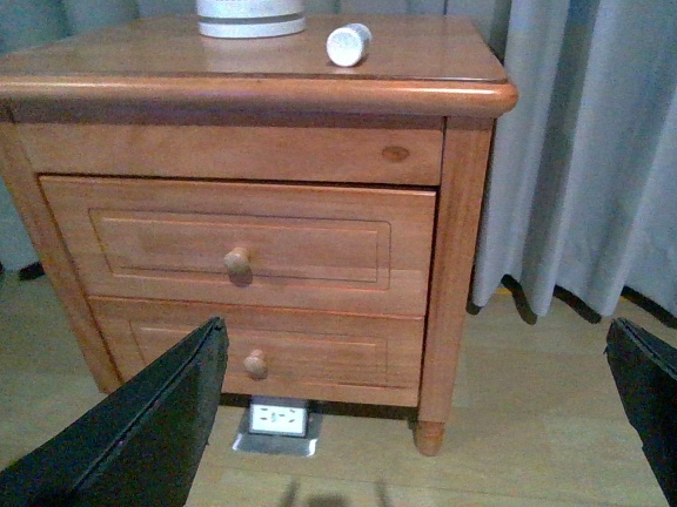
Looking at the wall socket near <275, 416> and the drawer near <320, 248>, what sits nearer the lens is the drawer.
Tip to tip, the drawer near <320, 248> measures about 37.3 centimeters.
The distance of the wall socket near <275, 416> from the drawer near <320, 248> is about 33.6 centimeters.
